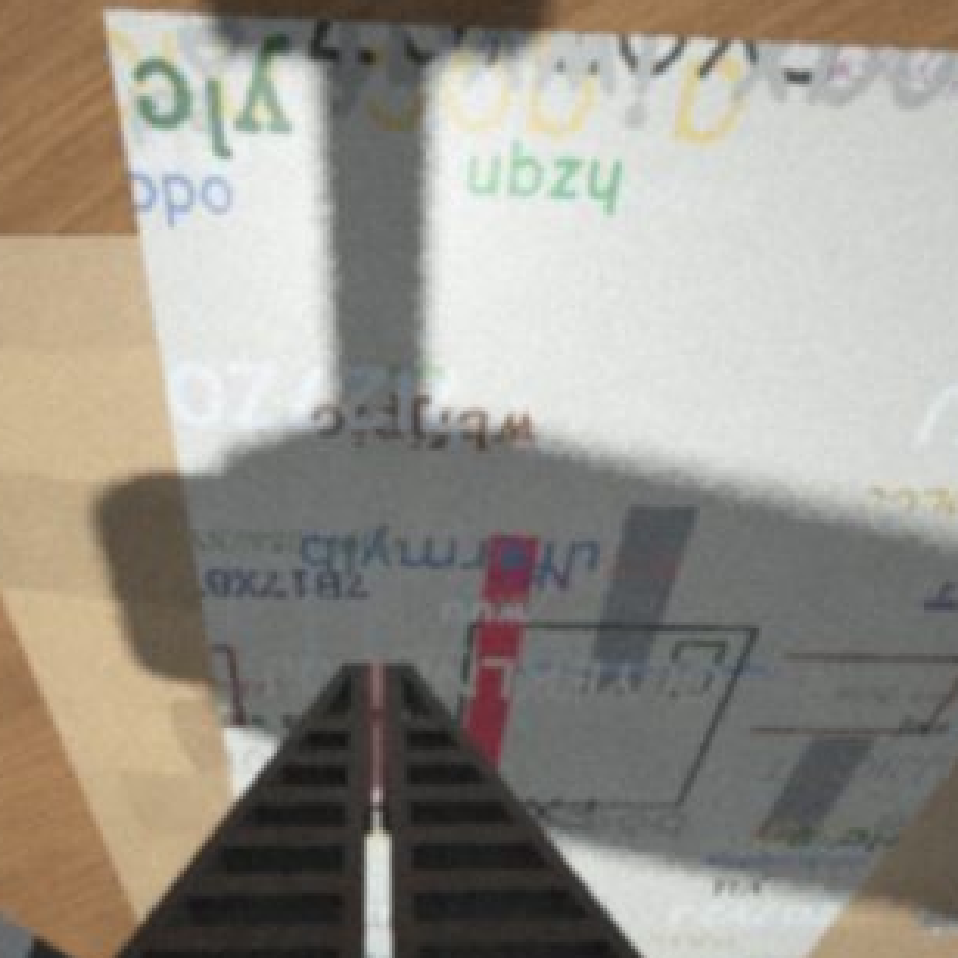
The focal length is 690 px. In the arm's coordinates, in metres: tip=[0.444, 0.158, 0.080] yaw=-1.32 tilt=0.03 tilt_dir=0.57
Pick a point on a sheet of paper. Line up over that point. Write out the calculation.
Sheet of paper: at (660, 415)
Spot straight below the gripper: (378, 559)
Gap right in the picture ≈ 0.055 m
Gap up in the picture ≈ 0.034 m
Picture right, in the arm's axes = (cos(yaw), sin(yaw)) = (cos(-1.32), sin(-1.32)) = (0.248, -0.969)
Picture up, in the arm's axes = (-sin(yaw), cos(yaw)) = (0.969, 0.248)
Move = gap right × picture right + gap up × picture up = 0.055 × (0.248, -0.969) + 0.034 × (0.969, 0.248) = (0.047, -0.045) m
Goal = tip + move = (0.444, 0.158) + (0.047, -0.045) = (0.491, 0.113) m
Length of the move = √(0.047² + (-0.045)²) = 0.065 m
Already lined up (within 0.02 m)? 0.065 ≥ 0.02, so no
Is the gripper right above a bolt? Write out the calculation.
Bolt: at (937, 919)
Spot straight below the gripper: (378, 559)
Gap right in the picture ≈ 0.197 m
Gap up in the picture ≈ -0.147 m
Picture right, in the arm's axes = (cos(yaw), sin(yaw)) = (cos(-1.32), sin(-1.32)) = (0.248, -0.969)
Picture up, in the arm's axes = (-sin(yaw), cos(yaw)) = (0.969, 0.248)
Move = gap right × picture right + gap up × picture up = 0.197 × (0.248, -0.969) + (-0.147) × (0.969, 0.248) = (-0.094, -0.227) m
Goal = tip + move = (0.444, 0.158) + (-0.094, -0.227) = (0.350, -0.069) m
Length of the move = √((-0.094)² + (-0.227)²) = 0.246 m
Lined up (within 0.02 m)? 0.246 ≥ 0.02, so no
